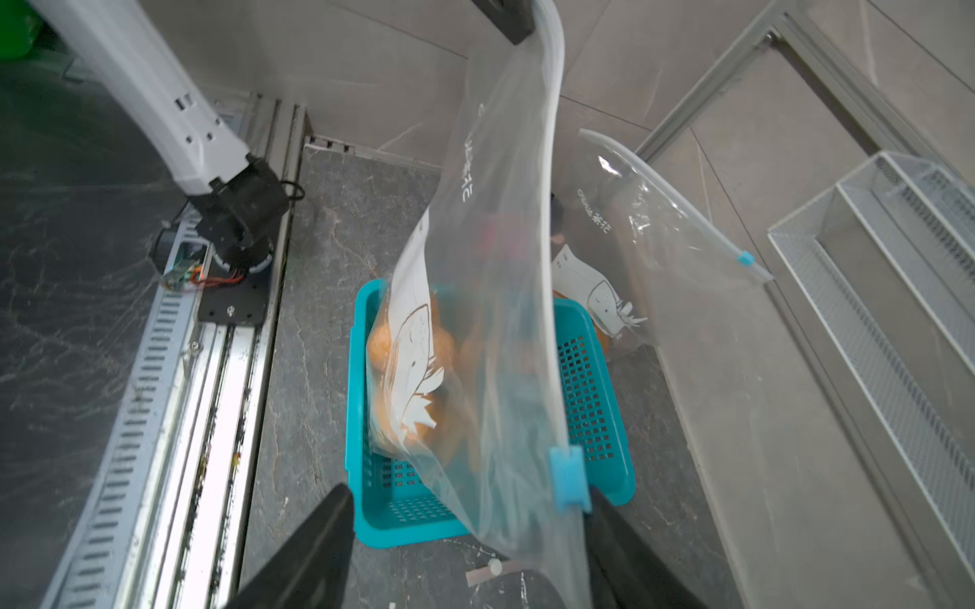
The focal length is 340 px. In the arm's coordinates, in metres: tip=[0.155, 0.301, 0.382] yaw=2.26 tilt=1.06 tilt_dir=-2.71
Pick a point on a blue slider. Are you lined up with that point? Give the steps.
Blue slider: at (568, 476)
Spot straight below the gripper: (339, 517)
Gap right in the picture: about 0.015 m
Gap up in the picture: about 0.004 m
Picture right, in the arm's axes = (cos(yaw), sin(yaw)) = (cos(2.26), sin(2.26)) = (-0.636, 0.772)
Picture up, in the arm's axes = (-sin(yaw), cos(yaw)) = (-0.772, -0.636)
Move = gap right * picture right + gap up * picture up = 0.015 * (-0.636, 0.772) + 0.004 * (-0.772, -0.636) = (-0.013, 0.009) m
Target = tip + move = (0.155, 0.301) + (-0.013, 0.009) = (0.142, 0.310) m
Length of the move = sqrt((-0.013)^2 + 0.009^2) = 0.016 m
Lined up (within 0.02 m)? 0.016 < 0.02, so yes
